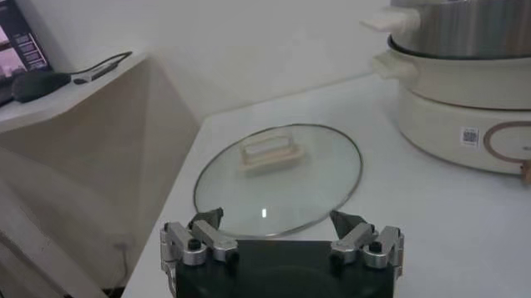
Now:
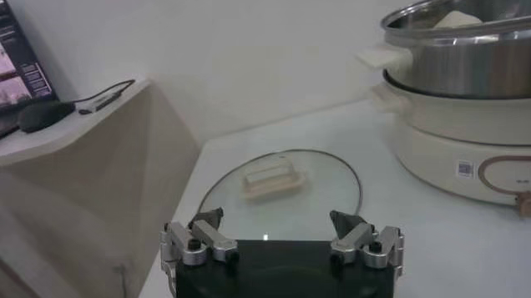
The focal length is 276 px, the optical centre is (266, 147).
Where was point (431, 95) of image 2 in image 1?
[437, 58]
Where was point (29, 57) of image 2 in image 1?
[23, 27]
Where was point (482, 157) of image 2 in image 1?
[488, 124]
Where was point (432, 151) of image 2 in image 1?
[437, 120]
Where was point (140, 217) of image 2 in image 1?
[140, 194]
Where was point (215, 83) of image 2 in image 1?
[215, 57]
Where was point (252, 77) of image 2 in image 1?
[252, 51]
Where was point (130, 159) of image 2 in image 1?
[129, 135]
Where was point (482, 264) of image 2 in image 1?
[484, 231]
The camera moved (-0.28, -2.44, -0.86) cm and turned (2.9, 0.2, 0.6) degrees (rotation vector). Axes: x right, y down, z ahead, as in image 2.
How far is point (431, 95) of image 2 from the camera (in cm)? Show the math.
In image 1: (437, 58)
Lens distortion: small
Without the rotation = (437, 58) rotated by (-2.9, -0.2, -0.6) degrees = (432, 72)
Parallax in y = 72 - 95 = -23 px
Pixels from centre = 72 - 147 = -75 px
Depth = (focal length * move down - pixels from centre * move ahead) / parallax = (276 * (-2.44) - (-75) * (-0.86)) / (-23) = (-673.44 - 64.5) / (-23) = -737.94 / (-23) = 32.1 cm
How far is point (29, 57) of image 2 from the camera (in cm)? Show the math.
In image 1: (23, 27)
Lens distortion: small
Without the rotation = (23, 27) rotated by (-2.9, -0.2, -0.6) degrees = (25, 45)
Parallax in y = 45 - 57 = -12 px
Pixels from centre = 45 - 147 = -102 px
Depth = (focal length * move down - pixels from centre * move ahead) / parallax = (276 * (-2.44) - (-102) * (-0.86)) / (-12) = (-673.44 - 87.72) / (-12) = -761.16 / (-12) = 63.4 cm
